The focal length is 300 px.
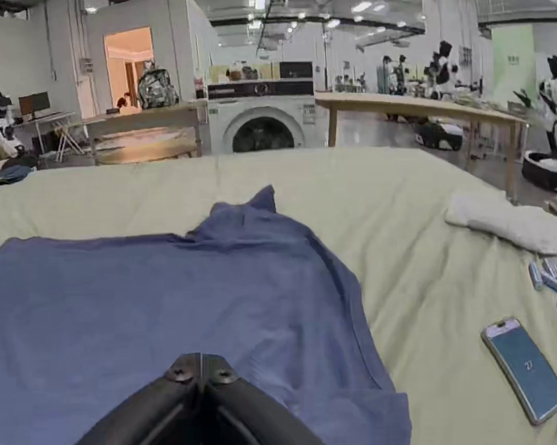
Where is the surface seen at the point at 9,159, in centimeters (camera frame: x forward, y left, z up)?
(264.8, 339.1, 87.0)

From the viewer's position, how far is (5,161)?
259.4cm

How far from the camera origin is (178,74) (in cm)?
560.5

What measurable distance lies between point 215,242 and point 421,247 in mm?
366

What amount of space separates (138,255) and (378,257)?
40.3 cm

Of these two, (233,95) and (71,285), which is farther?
(233,95)

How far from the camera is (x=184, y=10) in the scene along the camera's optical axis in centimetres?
506.9

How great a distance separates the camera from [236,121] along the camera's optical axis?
1.557 metres

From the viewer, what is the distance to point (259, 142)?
1649 millimetres

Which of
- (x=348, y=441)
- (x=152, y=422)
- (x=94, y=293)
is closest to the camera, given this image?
(x=152, y=422)

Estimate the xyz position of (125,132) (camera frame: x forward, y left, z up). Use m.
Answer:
(1.603, 0.923, 0.574)

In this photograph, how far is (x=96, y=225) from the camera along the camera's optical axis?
22.13 inches

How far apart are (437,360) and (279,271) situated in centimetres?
25.2

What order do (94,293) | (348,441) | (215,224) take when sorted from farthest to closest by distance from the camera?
(215,224) > (94,293) > (348,441)

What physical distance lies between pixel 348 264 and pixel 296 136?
1.295 meters

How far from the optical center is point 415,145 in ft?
14.347

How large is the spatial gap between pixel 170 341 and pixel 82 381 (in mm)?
113

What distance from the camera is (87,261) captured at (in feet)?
1.431

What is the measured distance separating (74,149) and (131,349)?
18.185ft

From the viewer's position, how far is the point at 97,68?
5.182 m

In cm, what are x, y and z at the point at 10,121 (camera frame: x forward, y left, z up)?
(263.9, 344.6, 142.6)

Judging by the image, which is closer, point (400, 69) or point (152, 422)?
point (152, 422)

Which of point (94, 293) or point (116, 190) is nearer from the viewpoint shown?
point (94, 293)
